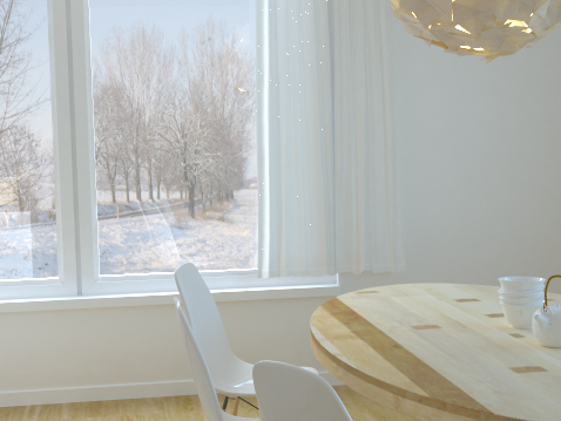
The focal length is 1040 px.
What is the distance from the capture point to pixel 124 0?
5.36 m

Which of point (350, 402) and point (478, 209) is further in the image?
point (478, 209)

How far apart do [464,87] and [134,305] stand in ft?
6.89

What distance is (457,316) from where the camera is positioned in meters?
3.60

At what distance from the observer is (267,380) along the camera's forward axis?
7.31ft

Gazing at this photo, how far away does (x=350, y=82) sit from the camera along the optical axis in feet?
17.7

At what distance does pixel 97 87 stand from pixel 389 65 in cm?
152

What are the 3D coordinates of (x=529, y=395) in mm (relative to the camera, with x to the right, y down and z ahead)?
(608, 452, 2530)

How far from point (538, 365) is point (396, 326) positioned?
2.22ft

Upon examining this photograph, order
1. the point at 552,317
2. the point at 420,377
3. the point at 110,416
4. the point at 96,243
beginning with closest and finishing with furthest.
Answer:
the point at 420,377 < the point at 552,317 < the point at 110,416 < the point at 96,243

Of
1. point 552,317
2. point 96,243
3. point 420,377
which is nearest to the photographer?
point 420,377

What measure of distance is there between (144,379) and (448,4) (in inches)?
122

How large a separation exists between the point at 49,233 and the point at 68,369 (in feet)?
2.33

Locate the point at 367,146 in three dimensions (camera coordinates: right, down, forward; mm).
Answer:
(458, -338, 5447)

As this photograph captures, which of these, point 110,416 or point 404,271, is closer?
point 110,416

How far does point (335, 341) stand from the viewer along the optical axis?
10.6ft

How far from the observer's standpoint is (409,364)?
9.50 ft

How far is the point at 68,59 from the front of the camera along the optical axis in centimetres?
536

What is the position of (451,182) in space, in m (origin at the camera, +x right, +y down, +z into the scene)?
(0.92, -0.15, 5.62)

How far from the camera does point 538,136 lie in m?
5.68

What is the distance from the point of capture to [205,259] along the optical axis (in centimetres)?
553

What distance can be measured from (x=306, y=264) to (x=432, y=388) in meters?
2.79
